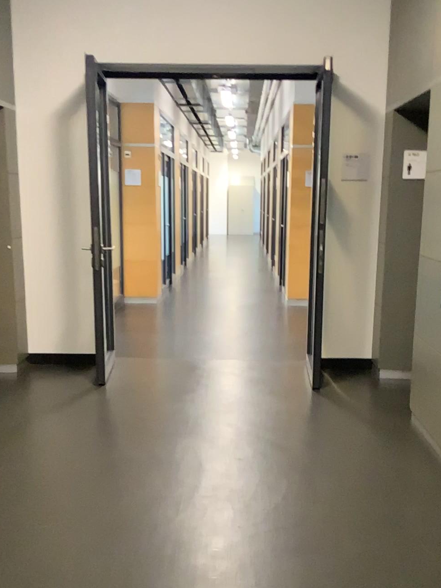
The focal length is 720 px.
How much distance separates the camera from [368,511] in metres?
3.30

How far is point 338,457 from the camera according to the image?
4.00 m

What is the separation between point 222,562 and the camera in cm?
281

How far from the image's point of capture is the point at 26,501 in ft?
11.1

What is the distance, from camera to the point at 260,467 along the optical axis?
151 inches

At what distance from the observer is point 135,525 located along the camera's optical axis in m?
3.14

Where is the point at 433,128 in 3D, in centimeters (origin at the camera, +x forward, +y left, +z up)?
(420, -122, 95)

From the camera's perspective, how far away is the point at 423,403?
4421 millimetres

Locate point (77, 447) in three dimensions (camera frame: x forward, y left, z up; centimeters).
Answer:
(411, 82, -88)

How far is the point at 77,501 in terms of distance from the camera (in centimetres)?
338

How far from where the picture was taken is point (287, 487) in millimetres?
3568

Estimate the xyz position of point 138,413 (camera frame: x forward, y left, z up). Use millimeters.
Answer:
(4756, 546, -792)
